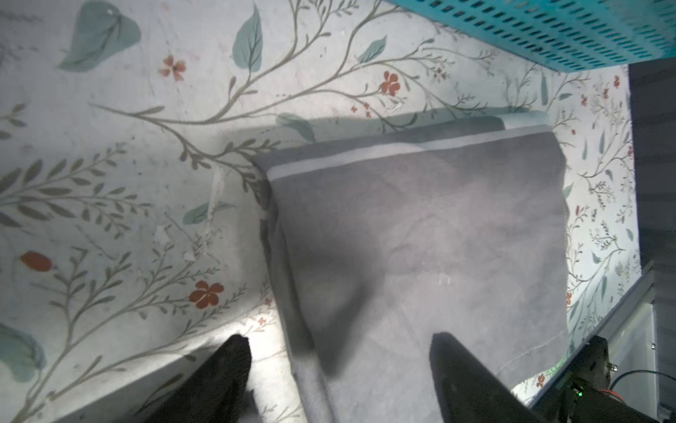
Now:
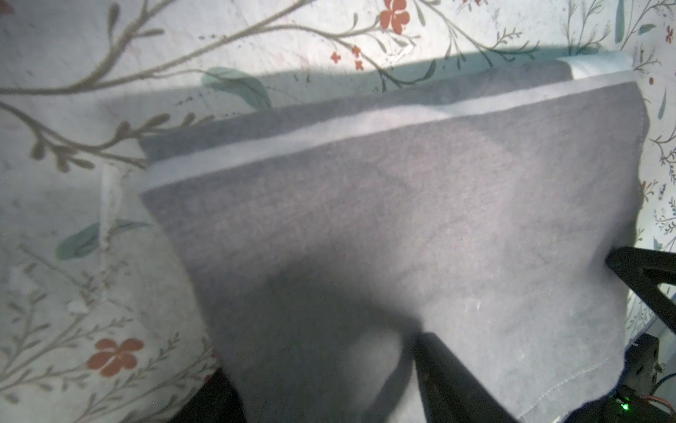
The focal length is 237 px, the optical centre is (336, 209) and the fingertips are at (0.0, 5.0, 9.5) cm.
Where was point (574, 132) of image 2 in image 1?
[508, 163]
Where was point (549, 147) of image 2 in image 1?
[491, 173]
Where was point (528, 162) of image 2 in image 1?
[477, 181]
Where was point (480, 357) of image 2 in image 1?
[454, 325]
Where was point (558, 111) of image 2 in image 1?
[495, 149]
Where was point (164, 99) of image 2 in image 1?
[253, 130]
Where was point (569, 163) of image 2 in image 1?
[507, 184]
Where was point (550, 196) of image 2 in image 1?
[495, 207]
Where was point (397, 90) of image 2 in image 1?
[392, 132]
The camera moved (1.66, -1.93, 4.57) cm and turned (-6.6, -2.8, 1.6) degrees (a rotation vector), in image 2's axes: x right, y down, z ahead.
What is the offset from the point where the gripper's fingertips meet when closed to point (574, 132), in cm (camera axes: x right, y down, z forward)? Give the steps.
In image 1: (508, 163)
Lens distortion: small
Without the rotation = (508, 163) rotated by (6.6, 2.8, -1.6) degrees = (530, 126)
Disparity in x = 530 - 574 = -44 px
Pixels from centre = 530 - 336 = 194 px
Depth = (focal length * move right - pixels from centre * move ahead) / disparity = (237 * 1.66 - 194 * 4.57) / (-44) = (393.42 - 886.58) / (-44) = -493.16 / (-44) = 11.2 cm
Right of the camera = (x - centre x) * depth / focal length = (574 - 336) * 11.2 / 237 = 11.2 cm
Down from the camera = (y - centre y) * depth / focal length = (132 - 209) * 11.2 / 237 = -3.6 cm
From the fingertips = (right, down, depth) - fingertips = (11.2, -3.6, 11.2) - (0.0, 5.0, 9.5) = (11.2, -8.6, 1.7) cm
Would the fingertips close on that exact spot? no
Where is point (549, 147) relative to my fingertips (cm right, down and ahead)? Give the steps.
In image 1: (491, 173)
Lens distortion: small
Without the rotation = (491, 173) rotated by (6.6, 2.8, -1.6) degrees = (511, 138)
Disparity in x = 511 - 549 = -38 px
Pixels from centre = 511 - 336 = 175 px
Depth = (focal length * move right - pixels from centre * move ahead) / disparity = (237 * 1.66 - 175 * 4.57) / (-38) = (393.42 - 799.75) / (-38) = -406.33 / (-38) = 10.7 cm
Right of the camera ~ 9.6 cm
Down from the camera ~ -2.6 cm
From the fingertips = (right, down, depth) - fingertips = (9.6, -2.6, 10.7) - (0.0, 5.0, 9.5) = (9.6, -7.6, 1.2) cm
Would the fingertips close on that exact spot? no
